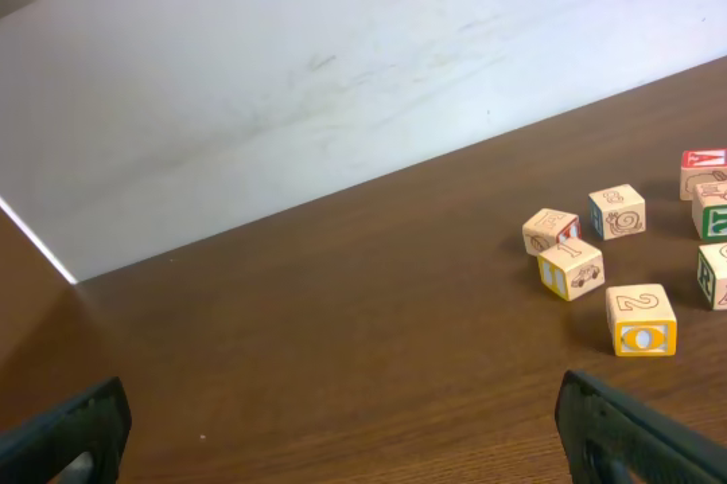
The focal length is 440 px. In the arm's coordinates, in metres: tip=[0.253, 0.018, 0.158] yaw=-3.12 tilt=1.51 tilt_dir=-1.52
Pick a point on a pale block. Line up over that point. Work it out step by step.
Pale block: pixel (642, 320)
Spot straight below the gripper: below the image
Gap right in the image ≈ 0.127 m
Gap up in the image ≈ 0.122 m
Image right, in the arm's axes = (cos(yaw), sin(yaw)) = (cos(-3.12), sin(-3.12)) = (-1.000, -0.022)
Image up, in the arm's axes = (-sin(yaw), cos(yaw)) = (0.022, -1.000)
Move = gap right × image right + gap up × image up = 0.127 × (-1.000, -0.022) + 0.122 × (0.022, -1.000) = (-0.124, -0.125) m
Target = tip + move = (0.253, 0.018) + (-0.124, -0.125) = (0.129, -0.107) m
Length of the move = √((-0.124)² + (-0.125)²) = 0.176 m
Lined up already (within 0.02 m)? 0.176 ≥ 0.02, so no
